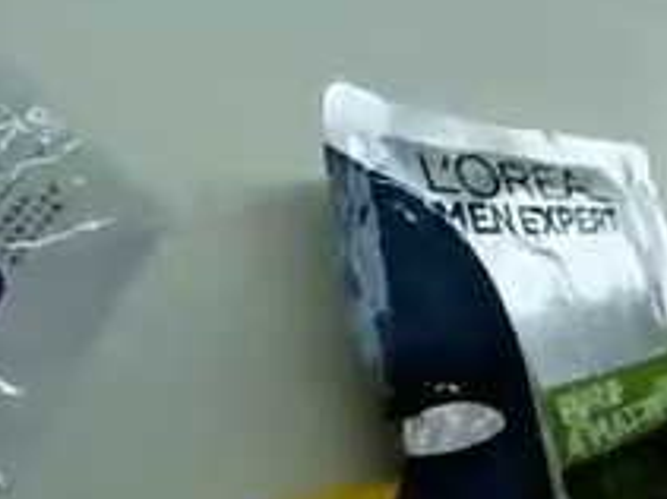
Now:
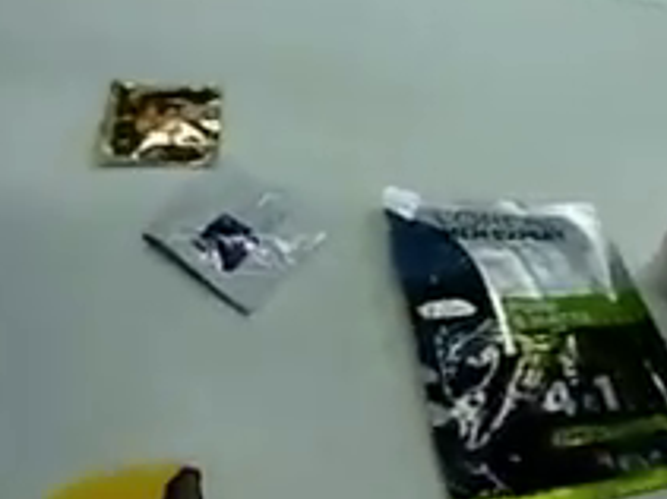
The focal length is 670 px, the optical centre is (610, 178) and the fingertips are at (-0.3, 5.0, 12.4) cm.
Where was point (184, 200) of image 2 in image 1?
out of view
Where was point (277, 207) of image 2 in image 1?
[39, 179]
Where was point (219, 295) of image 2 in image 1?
out of view
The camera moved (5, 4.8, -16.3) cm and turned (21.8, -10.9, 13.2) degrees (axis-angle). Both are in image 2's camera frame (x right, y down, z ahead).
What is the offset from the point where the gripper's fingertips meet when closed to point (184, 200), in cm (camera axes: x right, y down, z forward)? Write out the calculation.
In image 1: out of view, so can't triangulate
Depth: about 25.1 cm
Right of the camera: about -18.7 cm
Down from the camera: about 1.0 cm
Offset = (right, down, depth) - fingertips = (-18.7, 1.0, 25.1) - (-0.3, 5.0, 12.4) = (-18.4, -4.0, 12.7) cm
Would the fingertips close on that exact spot? no
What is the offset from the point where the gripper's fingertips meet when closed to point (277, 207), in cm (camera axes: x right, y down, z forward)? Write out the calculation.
In image 1: (39, 179)
Lens distortion: large, but it has little effect on this depth
With the camera's turn undone = (39, 179) rotated by (-21.8, 10.9, -13.2) degrees = (227, 545)
Parallax in y = 545 - 207 = 338 px
Pixels from centre = 545 - 178 = 367 px
Depth = (focal length * move down - pixels from centre * move ahead) / parallax = (670 * 4.8 - 367 * (-16.3)) / 338 = (3216 - (-5982.1)) / 338 = 9198.1 / 338 = 27.2 cm
Right of the camera: about -14.8 cm
Down from the camera: about 1.3 cm
Offset = (right, down, depth) - fingertips = (-14.8, 1.3, 27.2) - (-0.3, 5.0, 12.4) = (-14.5, -3.7, 14.8) cm
Would the fingertips close on that exact spot? no
